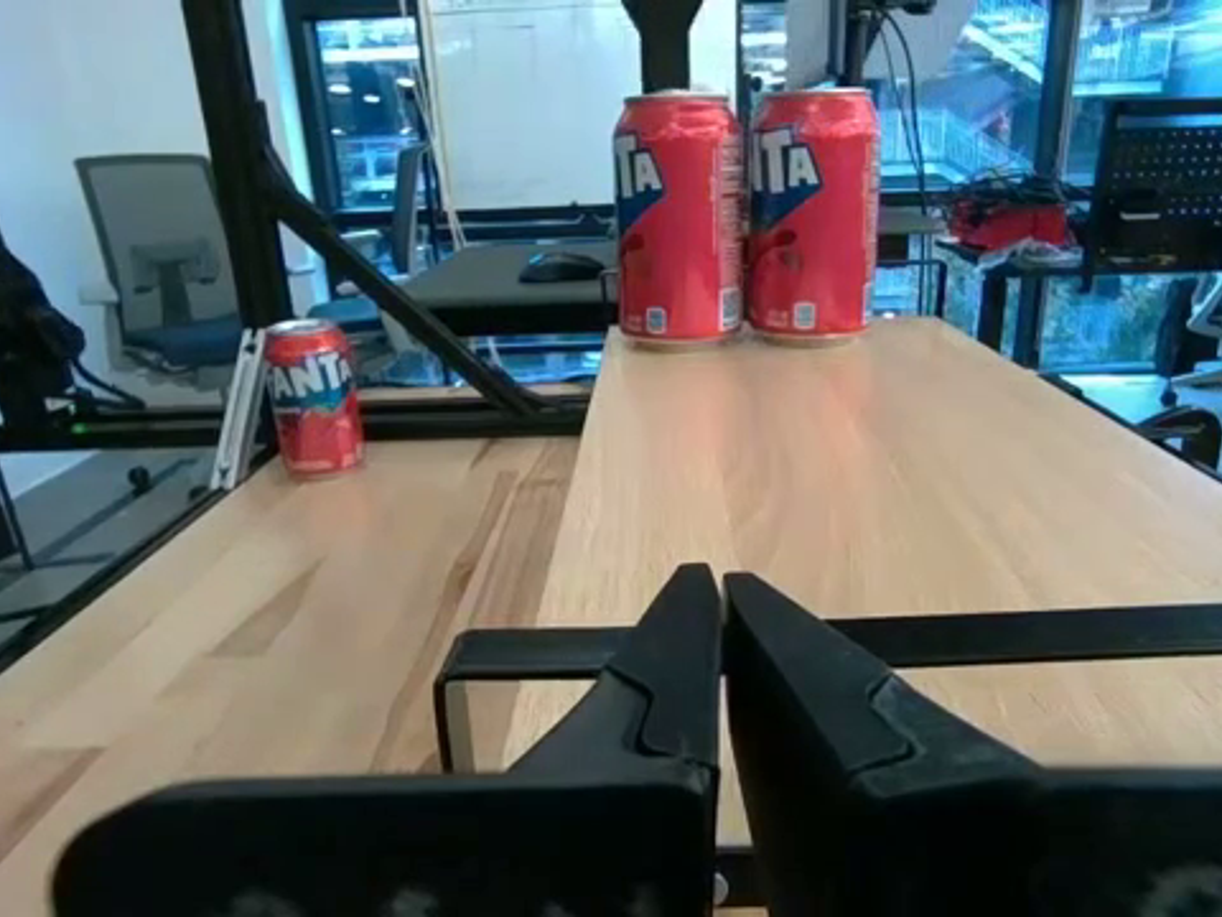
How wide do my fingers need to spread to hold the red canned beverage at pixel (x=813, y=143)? To fit around the red canned beverage at pixel (x=813, y=143), the fingers should spread 6.0 cm.
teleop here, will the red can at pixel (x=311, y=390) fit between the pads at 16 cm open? Yes
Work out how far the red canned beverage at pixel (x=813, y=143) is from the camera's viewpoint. The z-distance from the camera to the red canned beverage at pixel (x=813, y=143) is 38.7 cm.
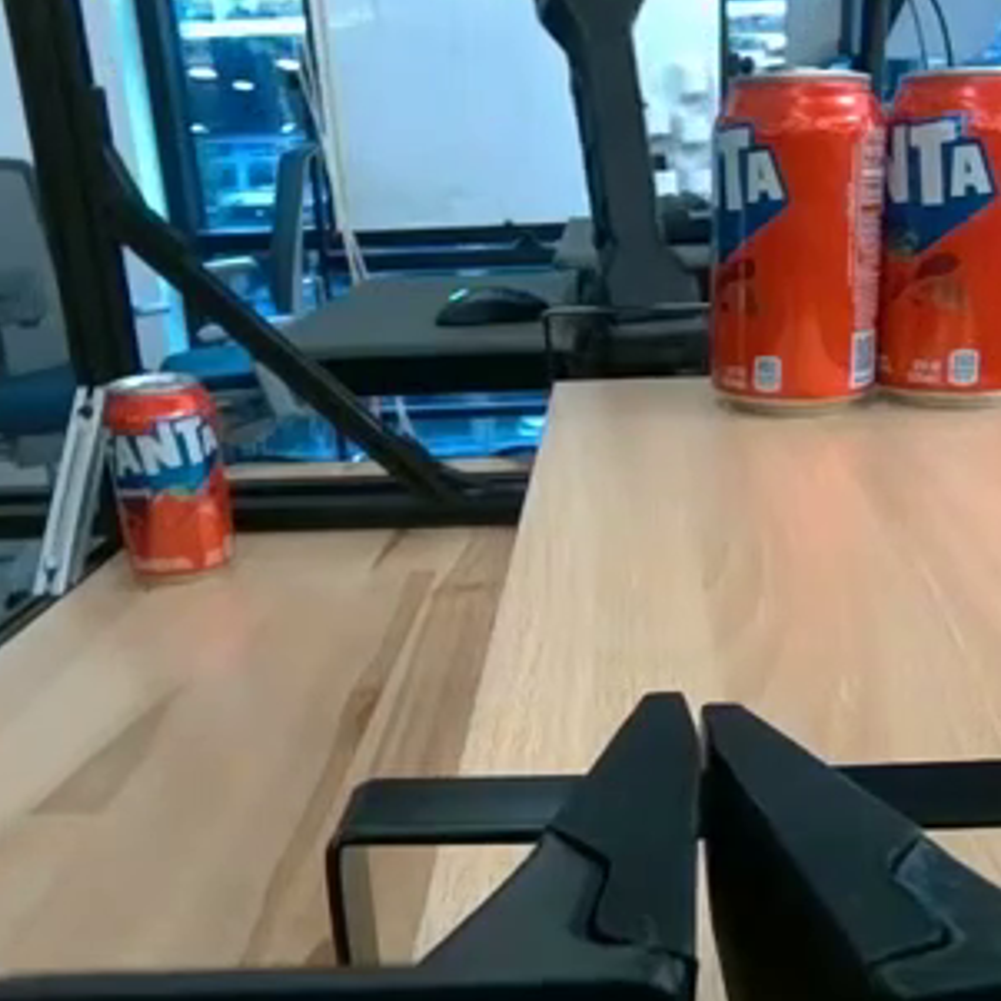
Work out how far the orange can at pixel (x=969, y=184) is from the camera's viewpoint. The z-distance from the camera to the orange can at pixel (x=969, y=184) is 39.1 cm.
